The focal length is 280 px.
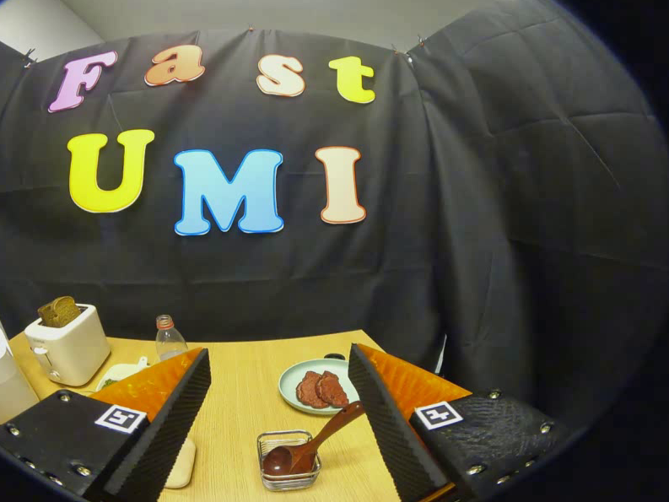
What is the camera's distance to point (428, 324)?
3.098ft

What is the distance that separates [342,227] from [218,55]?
86.7 centimetres

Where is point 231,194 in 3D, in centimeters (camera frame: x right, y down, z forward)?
(-31.2, -19.8, 77.7)

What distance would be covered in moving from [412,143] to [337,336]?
834 mm

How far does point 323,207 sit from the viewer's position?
87.5 cm

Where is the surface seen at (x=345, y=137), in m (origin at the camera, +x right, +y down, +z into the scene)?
(0.055, -0.447, 0.880)

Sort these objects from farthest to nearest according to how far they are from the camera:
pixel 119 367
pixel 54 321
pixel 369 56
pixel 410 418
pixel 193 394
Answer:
pixel 369 56 → pixel 119 367 → pixel 54 321 → pixel 193 394 → pixel 410 418

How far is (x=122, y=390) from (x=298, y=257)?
2.617 feet

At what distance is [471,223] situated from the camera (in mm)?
850

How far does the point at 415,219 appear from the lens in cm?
96.0

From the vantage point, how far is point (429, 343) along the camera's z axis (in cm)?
94.6

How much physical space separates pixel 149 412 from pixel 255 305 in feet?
2.656

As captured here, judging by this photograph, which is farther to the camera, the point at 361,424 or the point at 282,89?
the point at 282,89

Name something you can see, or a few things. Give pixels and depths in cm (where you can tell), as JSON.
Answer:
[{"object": "dark wooden spoon", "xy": [318, 441]}, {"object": "clear bottle", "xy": [169, 339]}, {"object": "wooden table", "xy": [242, 401], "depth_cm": 44.4}, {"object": "pale green plate", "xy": [293, 396], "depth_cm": 46.4}, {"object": "white toaster", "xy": [67, 346], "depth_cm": 30.8}, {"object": "small wire holder", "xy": [288, 482]}]

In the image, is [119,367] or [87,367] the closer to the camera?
[87,367]

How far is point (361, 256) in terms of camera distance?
0.929 m

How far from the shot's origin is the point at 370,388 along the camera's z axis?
10.9 centimetres

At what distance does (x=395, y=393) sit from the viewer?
0.095m
